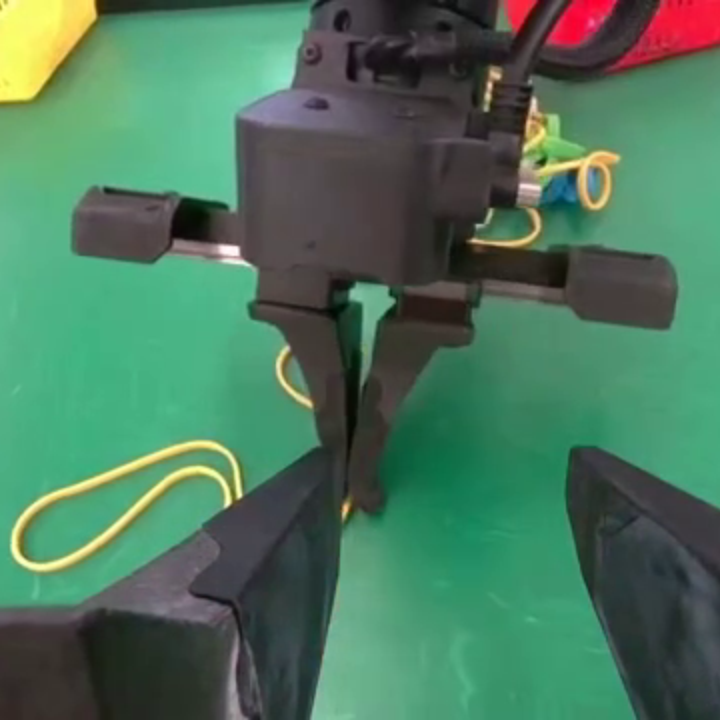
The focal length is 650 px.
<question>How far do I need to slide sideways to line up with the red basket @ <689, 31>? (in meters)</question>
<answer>It's 0.16 m to the right.</answer>
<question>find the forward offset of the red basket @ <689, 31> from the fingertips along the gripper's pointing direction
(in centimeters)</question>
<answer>Looks like 33 cm.</answer>
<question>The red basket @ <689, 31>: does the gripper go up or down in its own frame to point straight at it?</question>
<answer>You'd move up.</answer>
